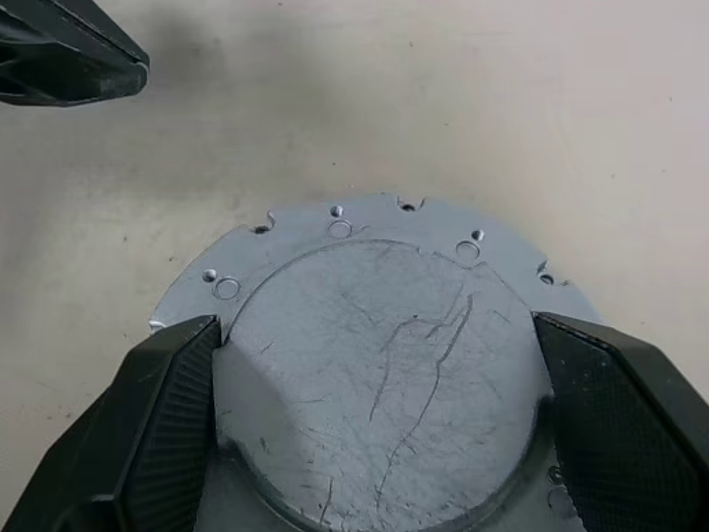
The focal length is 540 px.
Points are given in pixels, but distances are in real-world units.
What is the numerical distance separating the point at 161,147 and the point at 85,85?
0.145ft

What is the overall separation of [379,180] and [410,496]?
94 mm

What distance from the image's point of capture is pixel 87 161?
155 mm

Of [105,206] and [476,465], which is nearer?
[476,465]

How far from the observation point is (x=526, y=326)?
3.88 inches

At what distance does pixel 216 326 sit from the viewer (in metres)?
0.096

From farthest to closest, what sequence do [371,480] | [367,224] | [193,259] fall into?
1. [193,259]
2. [367,224]
3. [371,480]

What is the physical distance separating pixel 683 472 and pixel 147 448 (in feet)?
0.197

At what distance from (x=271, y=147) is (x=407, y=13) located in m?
0.073

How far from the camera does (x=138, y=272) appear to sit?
138mm

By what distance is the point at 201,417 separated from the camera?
0.083 m

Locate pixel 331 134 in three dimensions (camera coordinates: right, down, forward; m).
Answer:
(-0.007, -0.039, 0.162)

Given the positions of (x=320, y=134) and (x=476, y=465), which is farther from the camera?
(x=320, y=134)

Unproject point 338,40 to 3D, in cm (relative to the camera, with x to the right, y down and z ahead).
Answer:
(-0.5, -7.5, 18.1)

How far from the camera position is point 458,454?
85mm

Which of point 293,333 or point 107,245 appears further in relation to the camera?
point 107,245

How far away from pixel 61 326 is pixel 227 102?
8.3 cm

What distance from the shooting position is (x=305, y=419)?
0.087 m

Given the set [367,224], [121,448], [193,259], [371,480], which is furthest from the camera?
[193,259]

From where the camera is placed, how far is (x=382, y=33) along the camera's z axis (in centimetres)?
18.3

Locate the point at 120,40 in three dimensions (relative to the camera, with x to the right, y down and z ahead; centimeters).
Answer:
(-5.2, -5.0, 11.7)

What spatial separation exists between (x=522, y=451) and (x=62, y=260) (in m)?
0.121

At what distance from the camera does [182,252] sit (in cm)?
14.2
